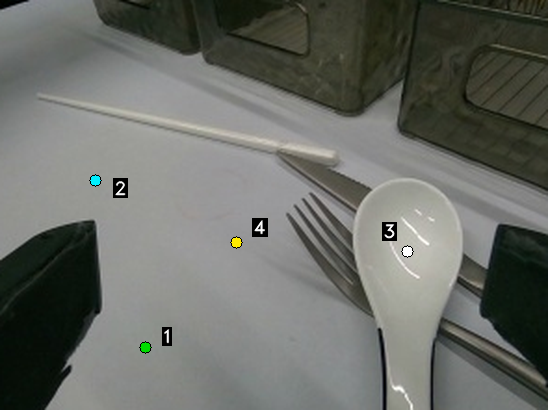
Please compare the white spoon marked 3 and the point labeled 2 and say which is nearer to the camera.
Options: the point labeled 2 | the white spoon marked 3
the white spoon marked 3
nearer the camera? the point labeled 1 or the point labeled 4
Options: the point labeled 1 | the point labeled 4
the point labeled 1
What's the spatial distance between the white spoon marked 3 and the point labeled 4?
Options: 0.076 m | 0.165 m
0.076 m
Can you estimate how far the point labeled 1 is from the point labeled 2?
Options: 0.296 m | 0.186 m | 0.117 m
0.117 m
